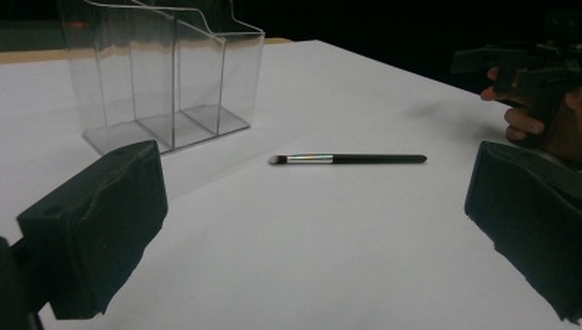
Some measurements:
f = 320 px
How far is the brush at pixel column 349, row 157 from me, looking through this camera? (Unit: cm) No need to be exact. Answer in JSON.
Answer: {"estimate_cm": 28}
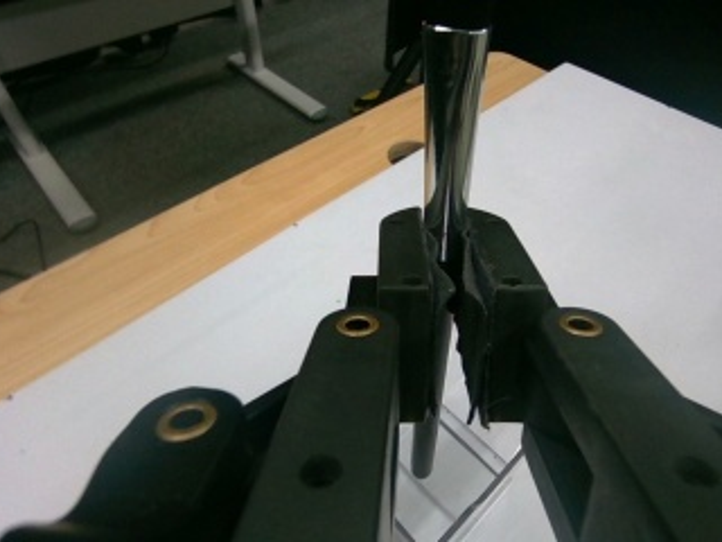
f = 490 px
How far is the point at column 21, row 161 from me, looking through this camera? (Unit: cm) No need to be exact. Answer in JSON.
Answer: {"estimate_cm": 152}
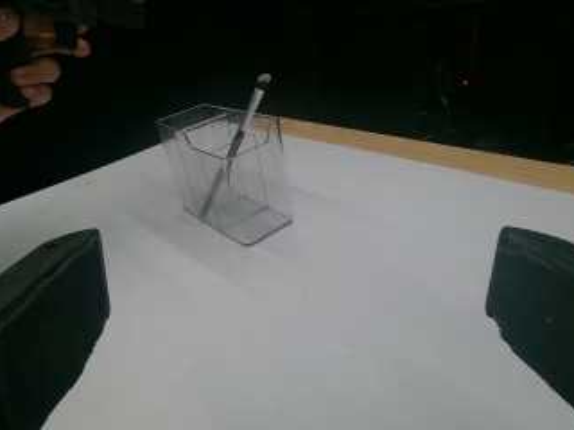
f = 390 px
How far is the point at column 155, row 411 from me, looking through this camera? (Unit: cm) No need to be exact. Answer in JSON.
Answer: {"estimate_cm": 22}
